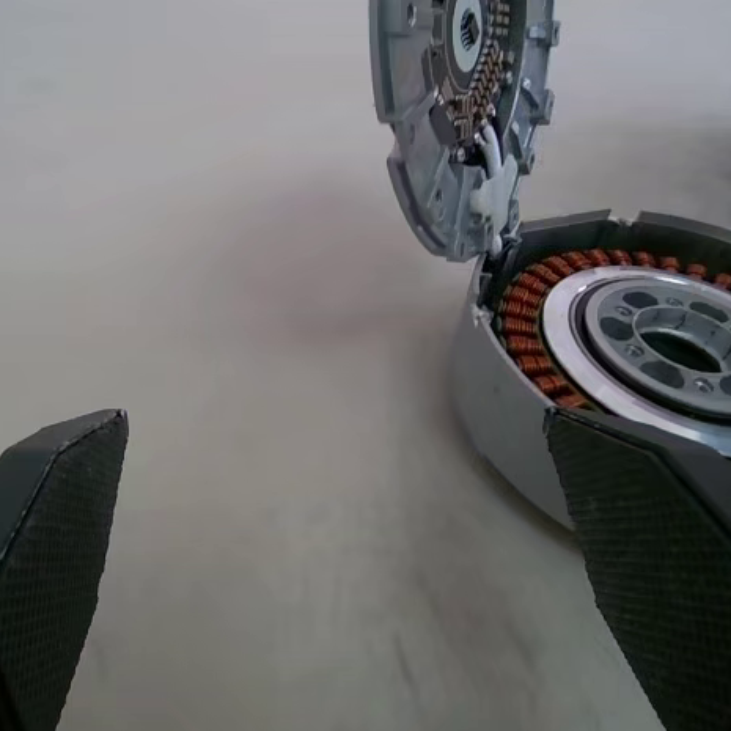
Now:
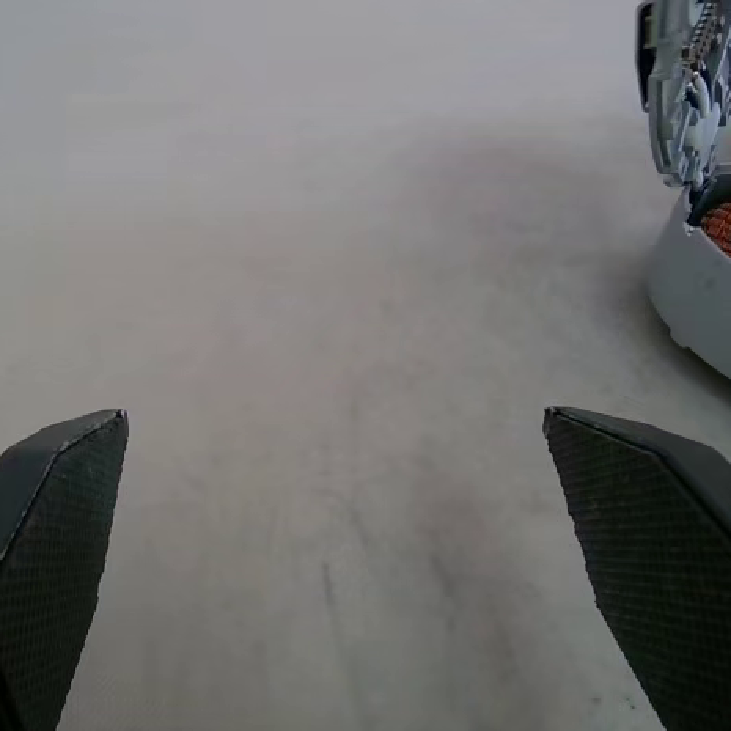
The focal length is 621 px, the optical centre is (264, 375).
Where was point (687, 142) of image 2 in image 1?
moved
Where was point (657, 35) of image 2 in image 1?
moved
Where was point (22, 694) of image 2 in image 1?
on the gripper
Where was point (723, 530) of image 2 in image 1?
on the gripper
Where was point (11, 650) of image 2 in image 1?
on the gripper
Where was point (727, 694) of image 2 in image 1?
on the gripper
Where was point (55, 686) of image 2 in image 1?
on the gripper
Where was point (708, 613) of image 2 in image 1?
on the gripper
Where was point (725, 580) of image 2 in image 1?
on the gripper
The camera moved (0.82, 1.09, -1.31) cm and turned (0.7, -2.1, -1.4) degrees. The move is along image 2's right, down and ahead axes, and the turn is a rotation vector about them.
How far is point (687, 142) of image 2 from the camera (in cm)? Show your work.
Match in image 1: it moved, so can't triangulate
Depth ≈ 12.6 cm
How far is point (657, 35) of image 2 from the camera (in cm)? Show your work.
Match in image 1: it moved, so can't triangulate
Depth ≈ 12.7 cm
